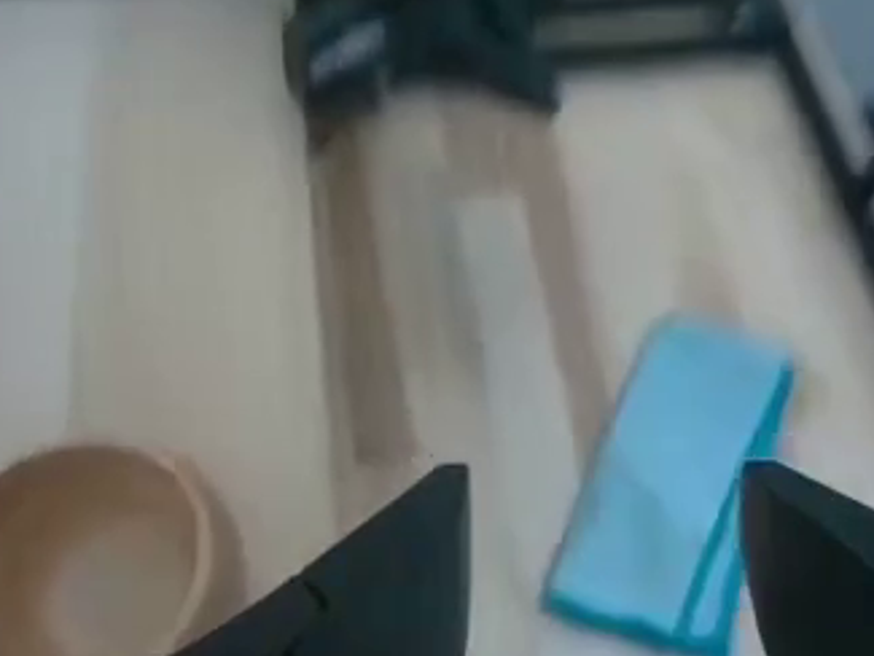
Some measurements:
Operator: Where would you grab the wooden cup, its right or left side, to pull it out toward the nearest side edge of the image?
Robot: left
Operator: Scanning the gripper left-to-right across the camera view, does it line up with the wooden cup after or before crossing where it is now?
Robot: before
